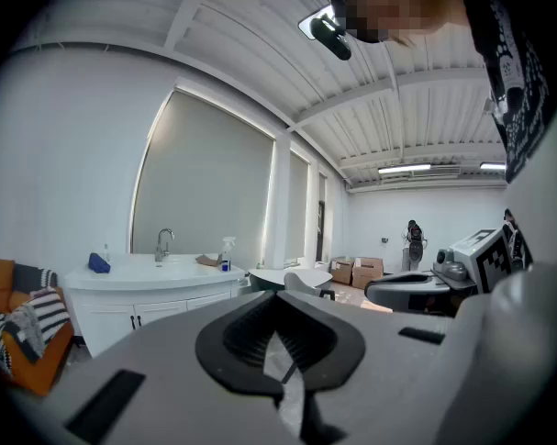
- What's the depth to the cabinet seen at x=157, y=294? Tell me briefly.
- 0.52 metres or so.
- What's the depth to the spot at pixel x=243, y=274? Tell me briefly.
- 0.90 metres or so.
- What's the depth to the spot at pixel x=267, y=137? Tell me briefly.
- 2.04 metres or so.
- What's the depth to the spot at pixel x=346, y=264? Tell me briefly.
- 2.85 metres or so.
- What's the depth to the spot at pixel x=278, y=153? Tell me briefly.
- 2.08 metres or so.
